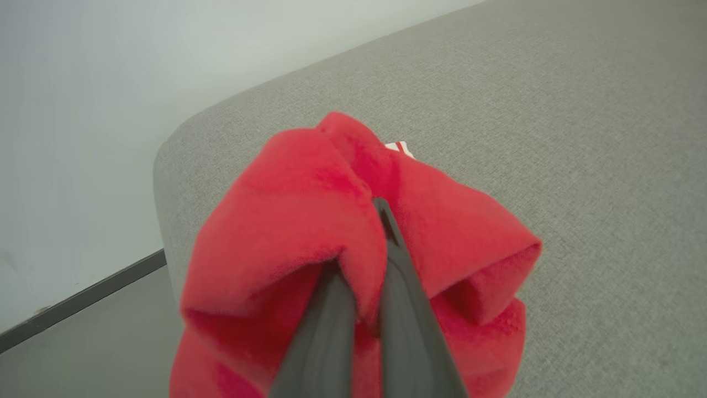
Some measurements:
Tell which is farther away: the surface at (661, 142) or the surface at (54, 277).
The surface at (54, 277)
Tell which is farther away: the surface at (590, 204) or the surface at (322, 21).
The surface at (322, 21)
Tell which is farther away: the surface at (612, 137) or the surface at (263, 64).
The surface at (263, 64)
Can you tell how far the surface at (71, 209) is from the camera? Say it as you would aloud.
Forty-three centimetres
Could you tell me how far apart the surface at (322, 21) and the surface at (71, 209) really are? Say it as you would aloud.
Fifty-two centimetres
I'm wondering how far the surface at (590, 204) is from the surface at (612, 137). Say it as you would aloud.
Nine centimetres
